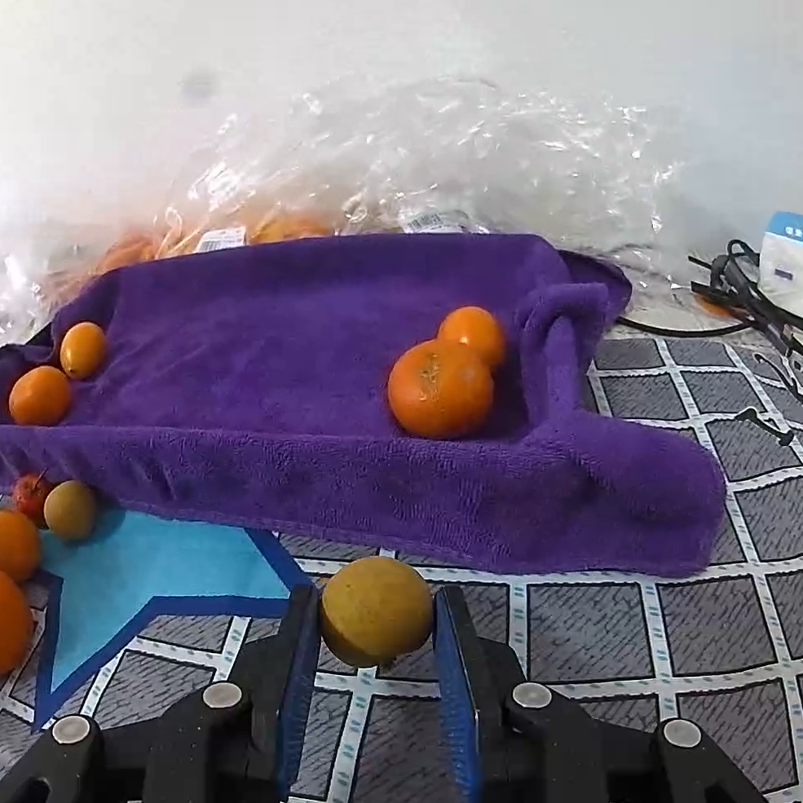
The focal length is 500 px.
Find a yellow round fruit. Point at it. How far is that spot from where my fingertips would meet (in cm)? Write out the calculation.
Where the fingertips would meet: at (381, 611), depth ≈ 12.9 cm
Yellow round fruit: at (377, 611), depth ≈ 10.7 cm
Ahead = object depth - fingertip depth = 10.7 - 12.9 = -2.2 cm
Right of the fingertips ≈ -0.1 cm
Down from the fingertips ≈ -0.6 cm
Distance = √(ahead² + right² + down²) = √((-2.2)² + (-0.1)² + (-0.6)²) = 2.3 cm
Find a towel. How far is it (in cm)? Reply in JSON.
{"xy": [237, 394], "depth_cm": 23.9}
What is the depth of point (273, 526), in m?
0.17
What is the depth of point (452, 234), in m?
0.29
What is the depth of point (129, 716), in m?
0.13
